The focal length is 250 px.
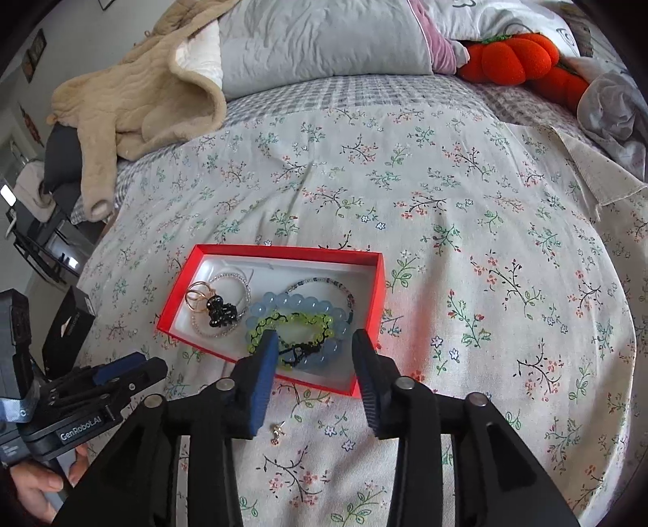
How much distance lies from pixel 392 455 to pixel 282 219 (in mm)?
263

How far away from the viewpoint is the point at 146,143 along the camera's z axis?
1.959 feet

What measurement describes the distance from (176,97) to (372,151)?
2.396ft

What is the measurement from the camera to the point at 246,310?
19.7 centimetres

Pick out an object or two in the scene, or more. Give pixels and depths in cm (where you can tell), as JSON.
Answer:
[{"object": "red box", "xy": [283, 253], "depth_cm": 19.7}, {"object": "black box", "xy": [68, 320]}, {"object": "orange pumpkin plush", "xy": [514, 58]}, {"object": "beige blanket", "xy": [134, 93]}, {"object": "green bead bracelet", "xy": [292, 324]}]

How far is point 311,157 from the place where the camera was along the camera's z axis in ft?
1.205

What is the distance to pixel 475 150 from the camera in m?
0.275

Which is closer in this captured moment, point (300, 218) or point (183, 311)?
point (183, 311)

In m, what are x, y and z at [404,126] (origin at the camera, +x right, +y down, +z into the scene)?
(0.134, -0.225, 0.316)

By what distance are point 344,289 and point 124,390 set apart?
178 millimetres

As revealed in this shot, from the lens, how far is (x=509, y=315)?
0.165 metres

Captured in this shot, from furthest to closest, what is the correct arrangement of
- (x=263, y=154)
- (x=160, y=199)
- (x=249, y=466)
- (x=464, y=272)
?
1. (x=160, y=199)
2. (x=263, y=154)
3. (x=464, y=272)
4. (x=249, y=466)

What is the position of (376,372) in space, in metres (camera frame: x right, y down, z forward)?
(0.022, 0.036, 0.085)

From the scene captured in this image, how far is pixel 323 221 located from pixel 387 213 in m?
0.069

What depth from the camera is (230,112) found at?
0.513 metres

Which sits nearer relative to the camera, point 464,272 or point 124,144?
point 464,272

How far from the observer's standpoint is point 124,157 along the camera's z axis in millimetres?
702

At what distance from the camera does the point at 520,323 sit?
0.158 meters
